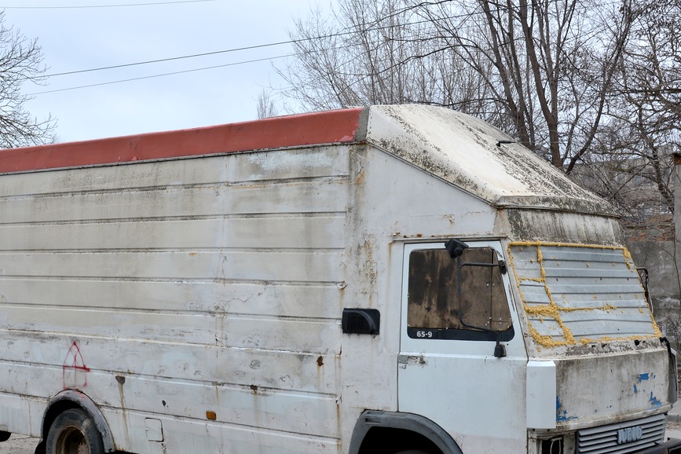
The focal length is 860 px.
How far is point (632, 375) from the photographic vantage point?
5735 mm

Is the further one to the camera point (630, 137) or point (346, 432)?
point (630, 137)

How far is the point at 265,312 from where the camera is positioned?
6358 millimetres

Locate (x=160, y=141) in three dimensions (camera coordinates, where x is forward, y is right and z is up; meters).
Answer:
(7.27, -1.52, 0.72)

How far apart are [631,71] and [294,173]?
12730mm

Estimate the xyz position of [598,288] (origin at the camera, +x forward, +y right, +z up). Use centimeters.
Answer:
(599, 180, -43)

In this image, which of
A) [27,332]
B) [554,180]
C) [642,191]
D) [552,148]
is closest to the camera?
[554,180]

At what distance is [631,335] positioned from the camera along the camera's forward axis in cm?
598

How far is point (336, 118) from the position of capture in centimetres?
625

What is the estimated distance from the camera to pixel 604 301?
5982 mm

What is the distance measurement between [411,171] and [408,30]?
1403 cm

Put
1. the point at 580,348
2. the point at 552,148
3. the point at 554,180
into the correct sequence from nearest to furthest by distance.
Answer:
the point at 580,348, the point at 554,180, the point at 552,148

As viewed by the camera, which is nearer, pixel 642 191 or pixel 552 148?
pixel 552 148

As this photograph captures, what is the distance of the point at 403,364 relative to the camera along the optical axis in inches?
224

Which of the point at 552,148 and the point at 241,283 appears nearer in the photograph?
the point at 241,283

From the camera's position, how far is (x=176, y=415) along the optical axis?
683 centimetres

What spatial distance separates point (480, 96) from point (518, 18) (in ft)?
7.42

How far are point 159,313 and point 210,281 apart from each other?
2.01 ft

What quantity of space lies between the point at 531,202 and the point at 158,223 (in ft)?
10.4

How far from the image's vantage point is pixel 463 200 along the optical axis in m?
5.60

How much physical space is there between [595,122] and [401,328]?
494 inches

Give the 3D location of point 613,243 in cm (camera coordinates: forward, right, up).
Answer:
(648, 206, -13)

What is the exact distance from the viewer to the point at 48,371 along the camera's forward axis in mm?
7750
